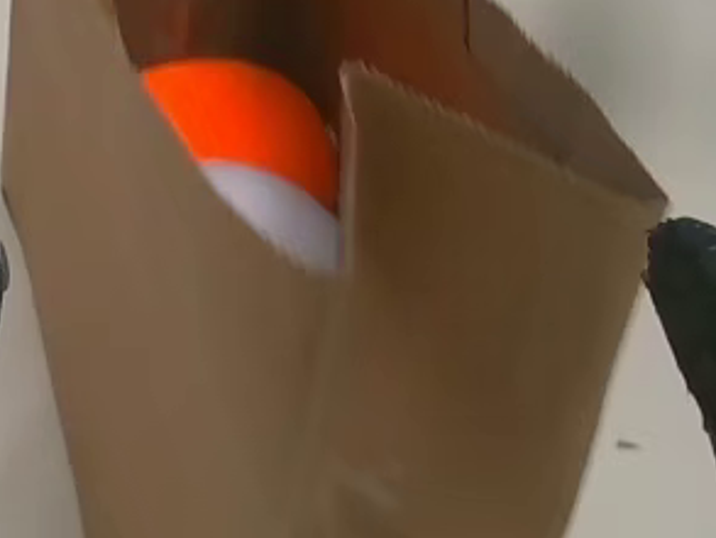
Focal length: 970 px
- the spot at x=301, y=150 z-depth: 24 centimetres
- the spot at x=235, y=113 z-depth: 25 centimetres
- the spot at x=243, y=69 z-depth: 26 centimetres
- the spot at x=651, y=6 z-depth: 49 centimetres
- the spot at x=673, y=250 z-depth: 10 centimetres
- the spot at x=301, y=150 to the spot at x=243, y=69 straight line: 4 centimetres
